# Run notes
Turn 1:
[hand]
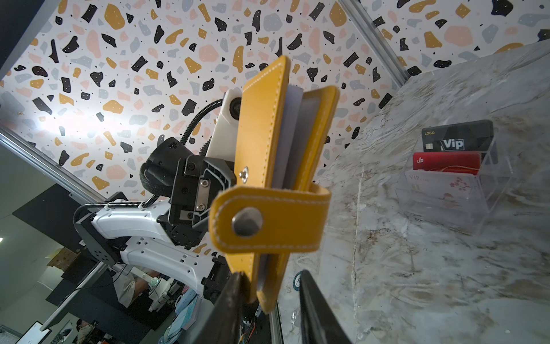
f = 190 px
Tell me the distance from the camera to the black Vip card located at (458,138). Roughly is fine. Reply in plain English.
11 inches, roughly.
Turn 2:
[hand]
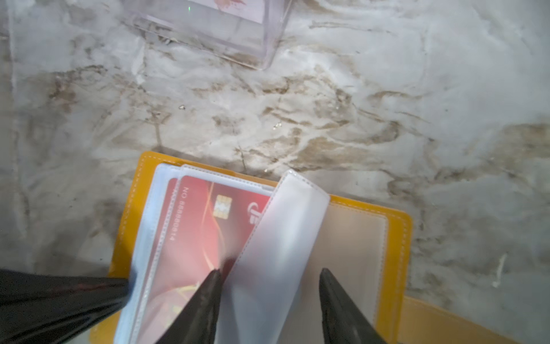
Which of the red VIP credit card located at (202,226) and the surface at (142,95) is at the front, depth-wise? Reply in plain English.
Going with the red VIP credit card located at (202,226).
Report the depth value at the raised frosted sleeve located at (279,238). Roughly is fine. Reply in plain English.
4 inches.
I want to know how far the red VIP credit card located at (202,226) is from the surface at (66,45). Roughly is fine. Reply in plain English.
~6 inches
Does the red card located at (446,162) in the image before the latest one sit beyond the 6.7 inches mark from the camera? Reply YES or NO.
YES
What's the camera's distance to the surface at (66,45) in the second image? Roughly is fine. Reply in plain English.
5 inches from the camera.
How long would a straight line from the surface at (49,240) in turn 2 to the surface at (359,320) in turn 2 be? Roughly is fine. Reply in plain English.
Just about 7 inches.
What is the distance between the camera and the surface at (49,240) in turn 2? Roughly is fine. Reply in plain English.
It's roughly 5 inches from the lens.
